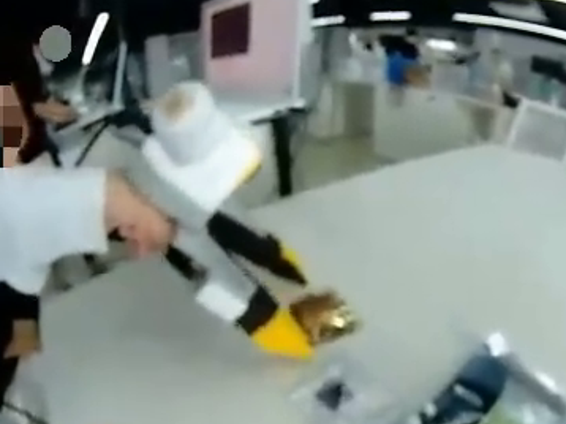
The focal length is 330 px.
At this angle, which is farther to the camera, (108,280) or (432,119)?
(432,119)

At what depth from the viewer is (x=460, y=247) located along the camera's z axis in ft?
1.21

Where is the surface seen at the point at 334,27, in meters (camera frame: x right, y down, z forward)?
(0.576, -2.378, 3.777)

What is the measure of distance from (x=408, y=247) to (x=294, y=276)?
0.15 meters

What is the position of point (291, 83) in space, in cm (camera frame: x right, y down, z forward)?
(1.1, -21.8, 53.4)

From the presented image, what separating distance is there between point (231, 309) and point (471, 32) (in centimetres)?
403.9

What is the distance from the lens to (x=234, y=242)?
0.28 meters

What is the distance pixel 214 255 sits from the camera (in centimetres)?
22.2

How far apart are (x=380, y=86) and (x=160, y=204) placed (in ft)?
8.96

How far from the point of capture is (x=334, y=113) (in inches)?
127.85

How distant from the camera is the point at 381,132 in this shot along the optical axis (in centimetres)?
271.5

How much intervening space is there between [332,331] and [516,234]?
32.1 cm

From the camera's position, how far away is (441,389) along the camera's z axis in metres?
0.20

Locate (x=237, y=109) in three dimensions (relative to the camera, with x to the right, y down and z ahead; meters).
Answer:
(-0.075, -0.171, 0.537)

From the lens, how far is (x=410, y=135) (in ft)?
8.29

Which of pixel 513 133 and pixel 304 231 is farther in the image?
pixel 513 133

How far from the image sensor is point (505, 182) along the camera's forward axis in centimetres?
57.6

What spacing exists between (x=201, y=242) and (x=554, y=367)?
30.1 centimetres

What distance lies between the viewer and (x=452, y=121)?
2243mm

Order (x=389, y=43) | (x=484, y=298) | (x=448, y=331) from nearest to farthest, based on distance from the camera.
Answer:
(x=448, y=331) < (x=484, y=298) < (x=389, y=43)

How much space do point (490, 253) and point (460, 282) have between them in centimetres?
8.6

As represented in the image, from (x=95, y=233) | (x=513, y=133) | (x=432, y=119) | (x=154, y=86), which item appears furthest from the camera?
(x=154, y=86)

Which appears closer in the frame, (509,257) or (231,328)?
(231,328)
